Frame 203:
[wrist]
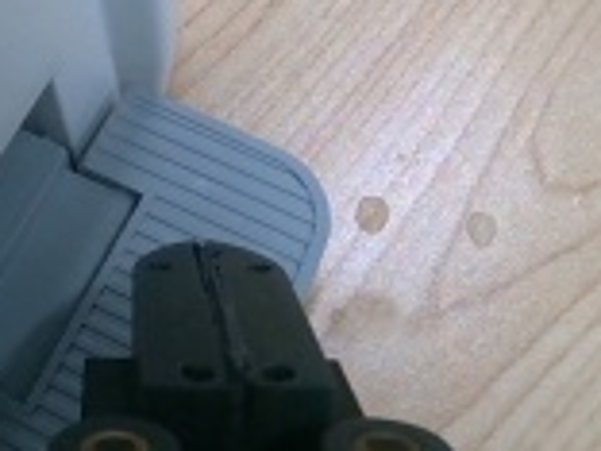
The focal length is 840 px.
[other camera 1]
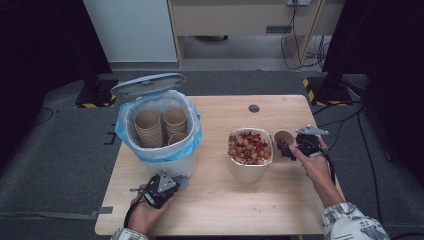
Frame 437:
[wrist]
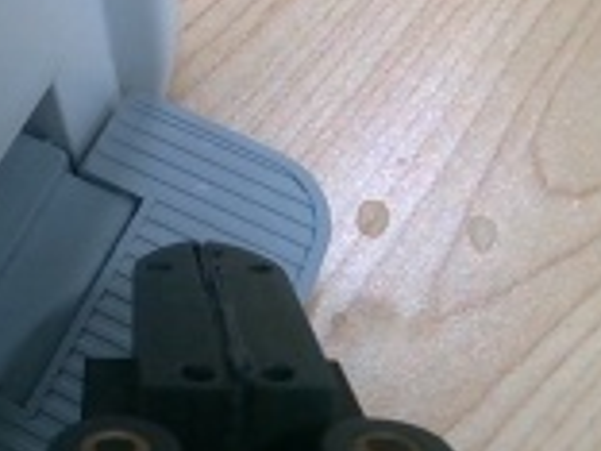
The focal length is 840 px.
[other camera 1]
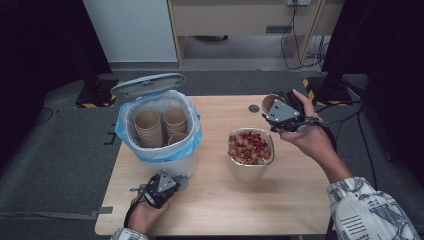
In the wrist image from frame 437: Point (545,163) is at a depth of 14.1 cm.
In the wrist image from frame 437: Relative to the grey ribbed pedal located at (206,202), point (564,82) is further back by 2.7 cm.
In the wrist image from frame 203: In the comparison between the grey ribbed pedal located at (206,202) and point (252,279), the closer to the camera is point (252,279).
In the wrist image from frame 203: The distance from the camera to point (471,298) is 12.9 cm.
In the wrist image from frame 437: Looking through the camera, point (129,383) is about 8.1 cm away.
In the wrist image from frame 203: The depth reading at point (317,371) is 7.9 cm.
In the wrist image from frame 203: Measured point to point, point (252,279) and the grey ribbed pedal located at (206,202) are 3.1 cm apart.
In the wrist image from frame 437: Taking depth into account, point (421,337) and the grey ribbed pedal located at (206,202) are 3.7 cm apart.
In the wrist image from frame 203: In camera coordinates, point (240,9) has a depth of 15.0 cm.
